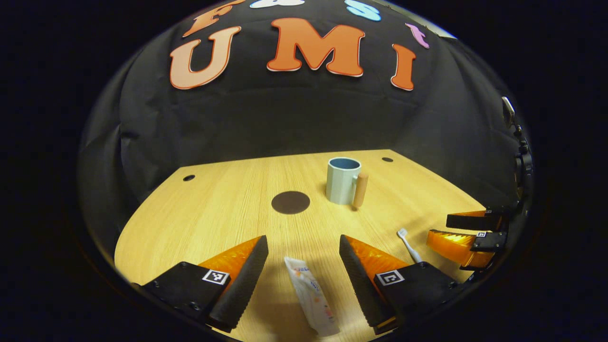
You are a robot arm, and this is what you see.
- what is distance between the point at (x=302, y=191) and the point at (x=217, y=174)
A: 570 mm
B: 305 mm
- B: 305 mm
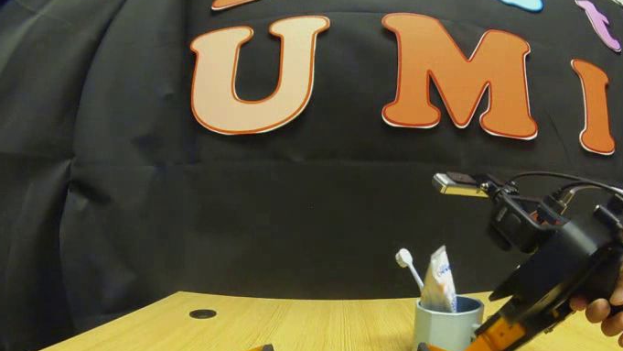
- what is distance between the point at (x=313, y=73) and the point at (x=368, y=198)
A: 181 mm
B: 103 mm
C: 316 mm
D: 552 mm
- C: 316 mm
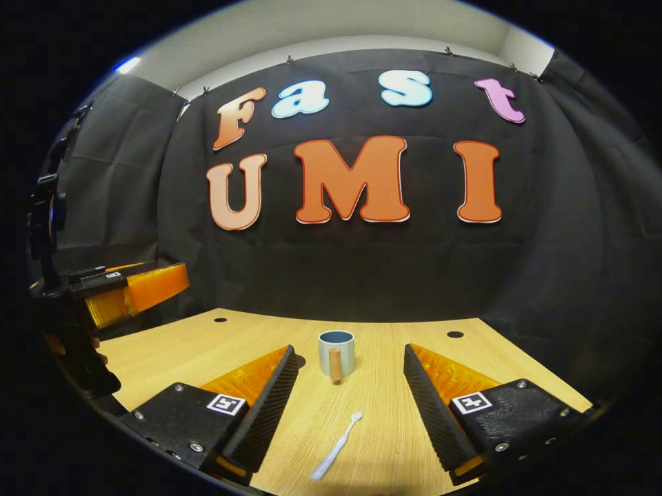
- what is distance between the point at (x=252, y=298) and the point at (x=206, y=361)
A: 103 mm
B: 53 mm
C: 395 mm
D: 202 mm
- C: 395 mm
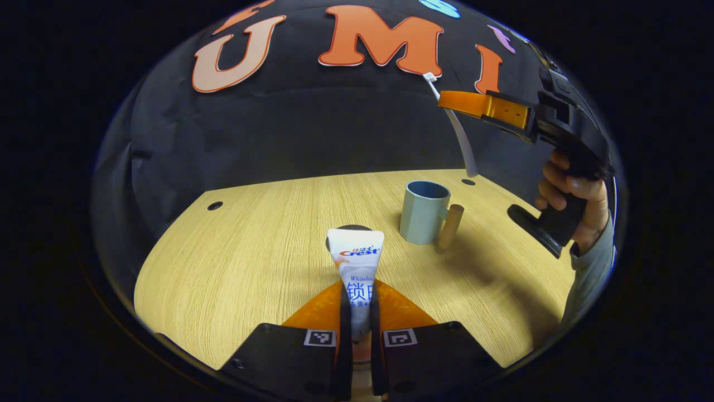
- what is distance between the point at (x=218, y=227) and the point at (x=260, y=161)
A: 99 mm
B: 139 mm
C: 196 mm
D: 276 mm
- D: 276 mm
